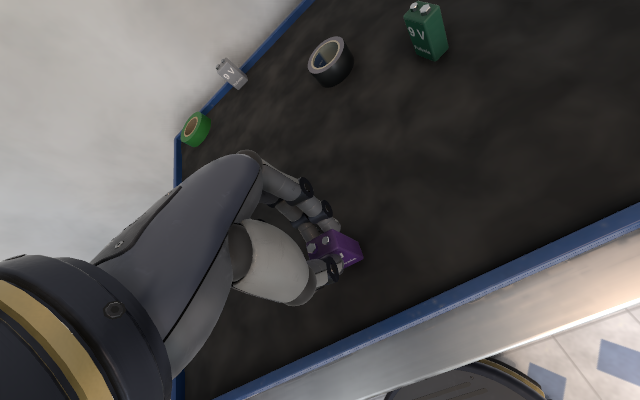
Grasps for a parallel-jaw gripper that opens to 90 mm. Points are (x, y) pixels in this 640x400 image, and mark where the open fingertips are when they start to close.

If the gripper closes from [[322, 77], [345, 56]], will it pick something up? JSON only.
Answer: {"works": false, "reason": "too_narrow"}

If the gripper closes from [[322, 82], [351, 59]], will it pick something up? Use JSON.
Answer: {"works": false, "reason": "too_narrow"}

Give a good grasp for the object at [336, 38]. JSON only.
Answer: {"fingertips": [[311, 87], [358, 44]]}

